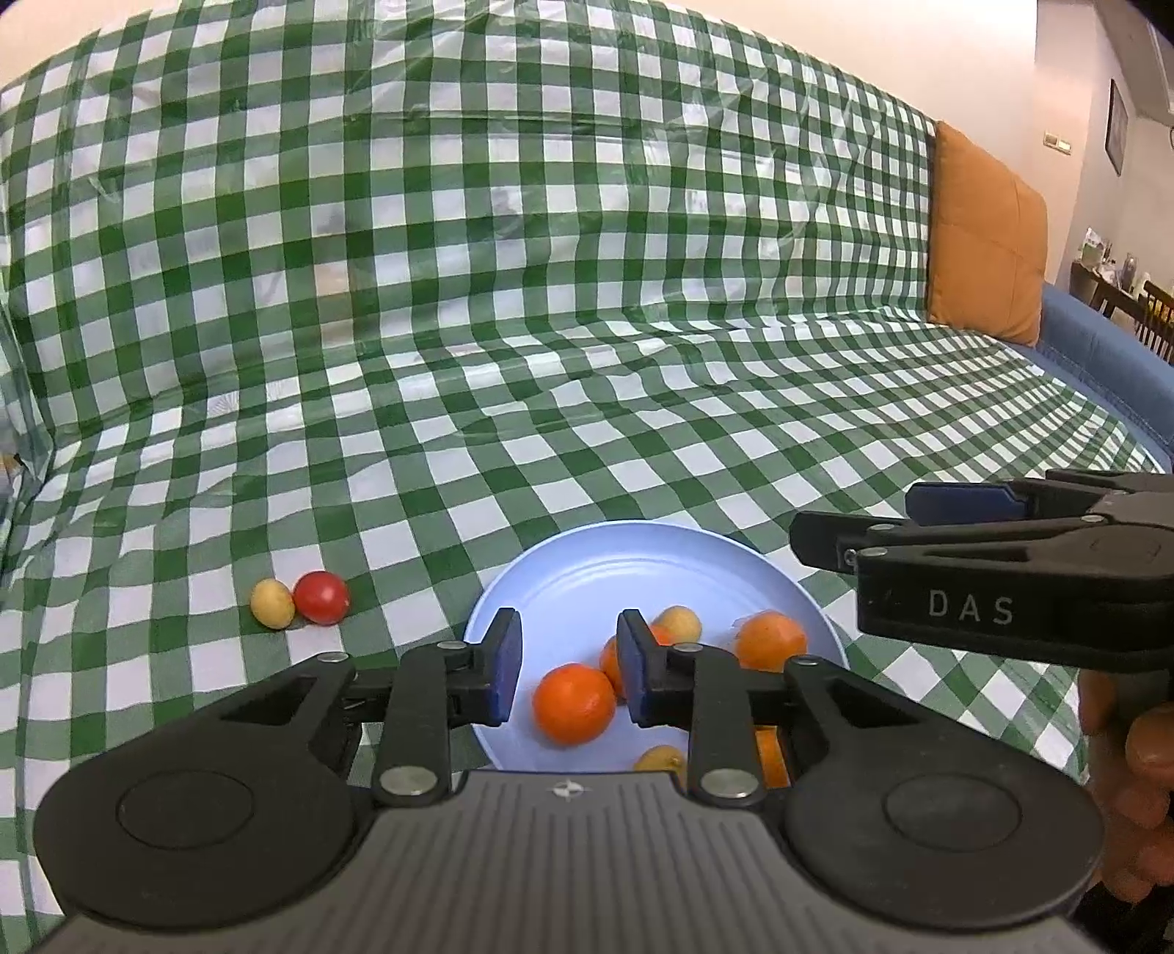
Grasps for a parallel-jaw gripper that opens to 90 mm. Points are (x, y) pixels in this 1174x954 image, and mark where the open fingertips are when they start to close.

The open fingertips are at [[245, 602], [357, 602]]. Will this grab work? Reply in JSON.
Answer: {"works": true}

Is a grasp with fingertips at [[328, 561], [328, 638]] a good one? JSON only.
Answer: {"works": true}

